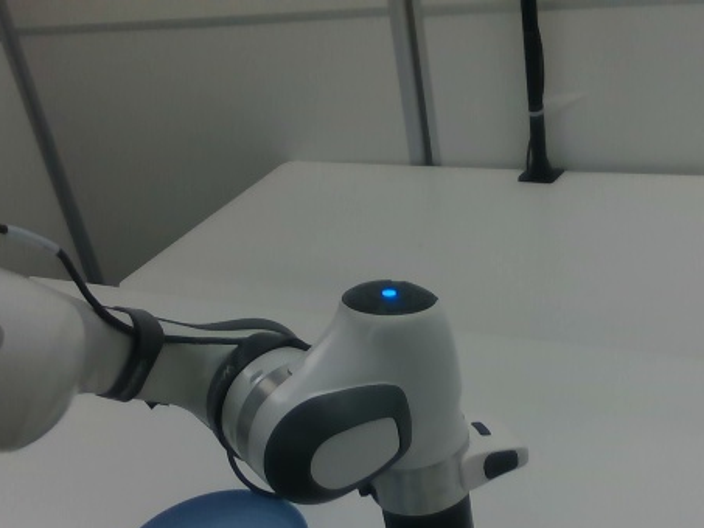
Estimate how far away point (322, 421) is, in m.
0.632
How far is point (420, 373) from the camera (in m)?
0.672
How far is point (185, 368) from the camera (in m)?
0.698
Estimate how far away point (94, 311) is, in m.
0.619
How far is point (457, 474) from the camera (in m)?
0.731
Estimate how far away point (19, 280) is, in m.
0.528
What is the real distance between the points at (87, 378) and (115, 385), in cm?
3.0
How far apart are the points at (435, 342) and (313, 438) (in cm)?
11.4
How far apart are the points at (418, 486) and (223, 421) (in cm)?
15.6
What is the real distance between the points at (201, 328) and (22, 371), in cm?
22.2
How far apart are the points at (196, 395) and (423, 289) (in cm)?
18.9
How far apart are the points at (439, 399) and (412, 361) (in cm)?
4.2
